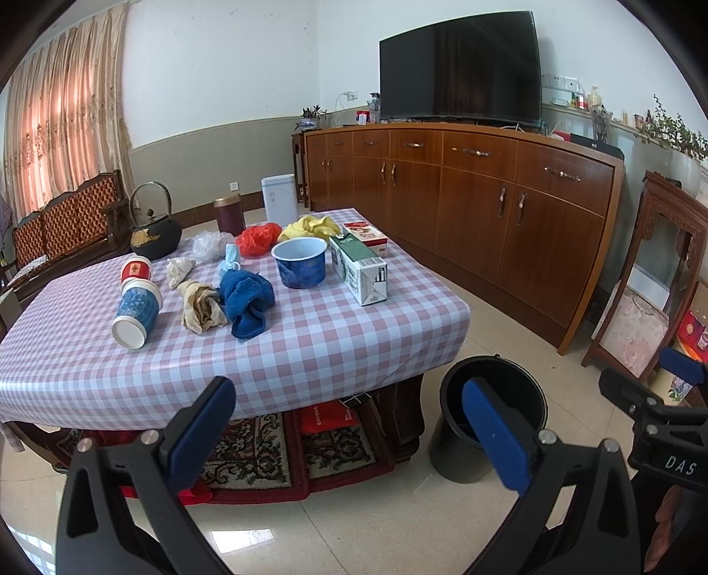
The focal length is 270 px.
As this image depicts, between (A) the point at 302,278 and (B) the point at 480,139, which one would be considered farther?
(B) the point at 480,139

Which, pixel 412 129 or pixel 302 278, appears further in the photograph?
pixel 412 129

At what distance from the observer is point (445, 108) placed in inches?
45.35

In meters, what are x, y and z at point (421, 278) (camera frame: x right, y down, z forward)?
(0.113, -0.034, 0.396)

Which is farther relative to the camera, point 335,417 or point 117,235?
point 117,235

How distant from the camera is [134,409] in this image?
24.7cm

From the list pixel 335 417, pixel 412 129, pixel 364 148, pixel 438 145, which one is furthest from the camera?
pixel 364 148

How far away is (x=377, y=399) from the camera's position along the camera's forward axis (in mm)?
589

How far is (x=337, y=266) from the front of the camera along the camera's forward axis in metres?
0.411

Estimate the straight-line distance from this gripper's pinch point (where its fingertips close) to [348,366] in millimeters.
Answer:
178

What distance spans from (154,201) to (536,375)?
314.5cm

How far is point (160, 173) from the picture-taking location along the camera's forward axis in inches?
77.16

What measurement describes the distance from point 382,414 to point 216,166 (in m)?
2.703

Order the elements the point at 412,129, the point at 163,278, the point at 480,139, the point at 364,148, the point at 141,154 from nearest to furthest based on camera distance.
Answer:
the point at 163,278
the point at 480,139
the point at 412,129
the point at 364,148
the point at 141,154

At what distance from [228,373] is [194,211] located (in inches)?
106.18

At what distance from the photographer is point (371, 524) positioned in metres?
0.440

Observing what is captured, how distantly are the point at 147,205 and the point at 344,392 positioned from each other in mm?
2824

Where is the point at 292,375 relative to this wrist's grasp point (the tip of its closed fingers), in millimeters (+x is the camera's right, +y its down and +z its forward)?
(-59, 48, 158)

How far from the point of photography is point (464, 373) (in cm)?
53.7

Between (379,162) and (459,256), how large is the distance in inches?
28.57

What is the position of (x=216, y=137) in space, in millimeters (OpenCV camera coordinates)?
(-1276, -1609, 2073)

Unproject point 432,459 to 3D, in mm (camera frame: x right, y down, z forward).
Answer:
(207, 377, 541)

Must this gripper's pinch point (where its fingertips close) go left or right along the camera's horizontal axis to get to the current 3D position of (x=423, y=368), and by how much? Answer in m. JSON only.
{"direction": "right", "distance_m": 0.111}

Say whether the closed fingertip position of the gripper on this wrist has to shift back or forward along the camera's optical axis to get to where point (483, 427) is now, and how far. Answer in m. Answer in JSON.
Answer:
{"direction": "back", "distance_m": 0.044}

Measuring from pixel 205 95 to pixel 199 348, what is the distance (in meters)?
2.802

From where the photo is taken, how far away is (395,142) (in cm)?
125.1

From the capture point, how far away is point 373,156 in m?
1.445
